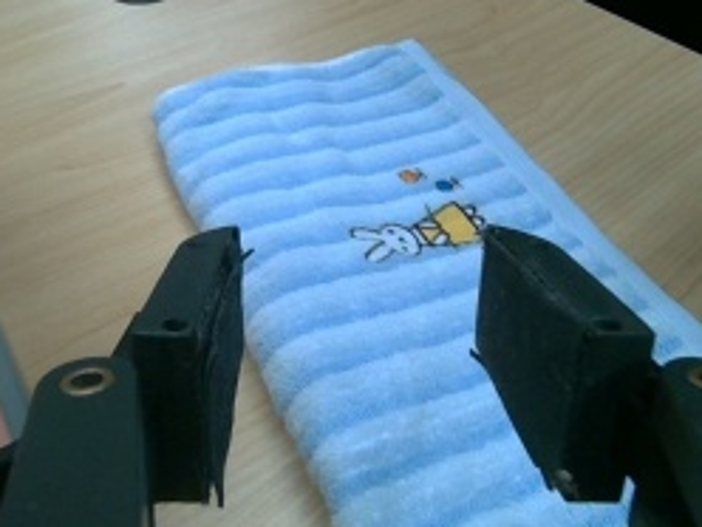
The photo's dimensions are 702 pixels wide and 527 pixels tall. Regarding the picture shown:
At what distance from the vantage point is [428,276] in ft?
0.80

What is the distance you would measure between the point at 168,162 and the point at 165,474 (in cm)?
22.6

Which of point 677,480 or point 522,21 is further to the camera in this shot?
point 522,21

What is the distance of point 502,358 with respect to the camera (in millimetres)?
95

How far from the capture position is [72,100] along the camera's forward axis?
31.9 centimetres

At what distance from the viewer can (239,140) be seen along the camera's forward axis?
27.7 centimetres

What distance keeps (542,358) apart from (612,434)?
0.01 m

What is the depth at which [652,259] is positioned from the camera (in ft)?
0.91

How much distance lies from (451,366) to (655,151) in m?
0.19

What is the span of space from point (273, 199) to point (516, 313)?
17.7cm

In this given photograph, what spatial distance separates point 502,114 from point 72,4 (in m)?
0.29

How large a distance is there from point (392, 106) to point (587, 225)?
0.11 metres

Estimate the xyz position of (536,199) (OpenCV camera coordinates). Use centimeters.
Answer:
(8.0, -2.8, 27.5)

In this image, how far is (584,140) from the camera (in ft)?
1.08

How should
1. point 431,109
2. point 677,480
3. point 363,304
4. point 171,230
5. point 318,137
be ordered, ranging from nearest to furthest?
point 677,480, point 363,304, point 171,230, point 318,137, point 431,109

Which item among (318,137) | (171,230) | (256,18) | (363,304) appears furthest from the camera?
(256,18)

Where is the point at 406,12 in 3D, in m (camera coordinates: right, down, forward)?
(0.036, -0.168, 0.409)

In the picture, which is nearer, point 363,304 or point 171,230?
point 363,304

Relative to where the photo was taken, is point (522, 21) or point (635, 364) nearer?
point (635, 364)

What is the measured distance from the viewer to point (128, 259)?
25.1 centimetres

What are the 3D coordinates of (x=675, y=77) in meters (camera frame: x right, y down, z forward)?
(0.192, -0.111, 0.379)

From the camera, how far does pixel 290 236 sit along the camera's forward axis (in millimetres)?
240

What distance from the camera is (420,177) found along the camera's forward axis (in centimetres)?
28.2
